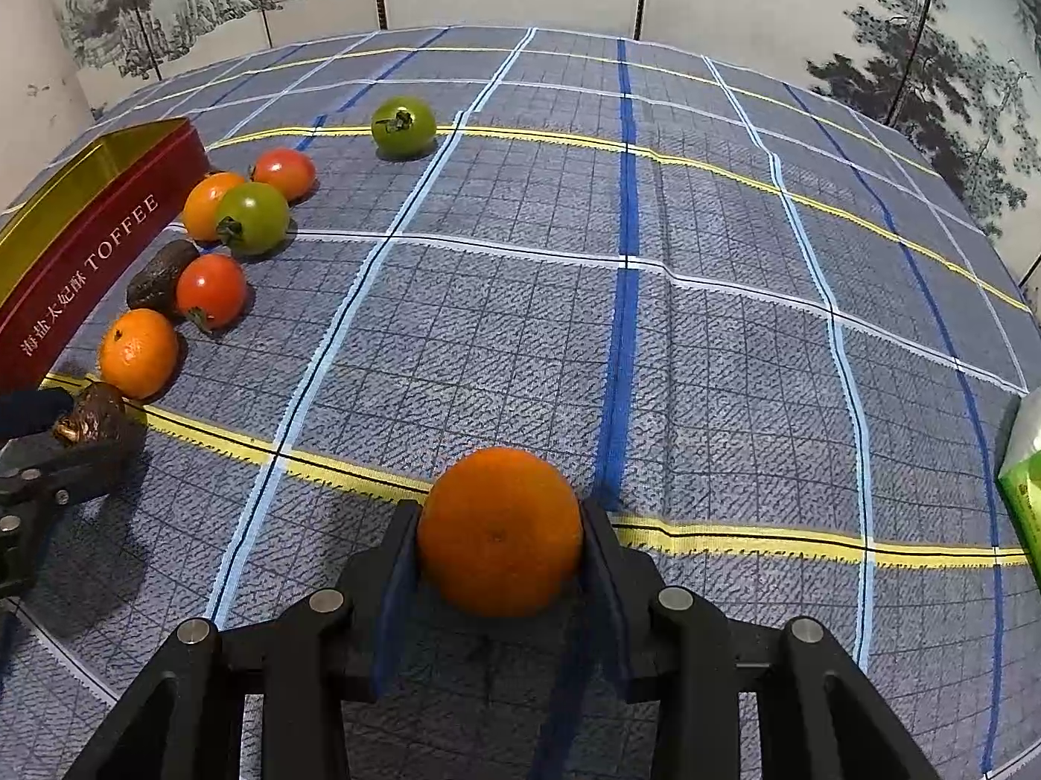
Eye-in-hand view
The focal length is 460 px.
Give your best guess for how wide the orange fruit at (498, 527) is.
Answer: 3.7 cm
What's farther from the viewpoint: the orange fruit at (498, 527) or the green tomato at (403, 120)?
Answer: The green tomato
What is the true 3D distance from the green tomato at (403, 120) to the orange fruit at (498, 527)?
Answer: 21.7 cm
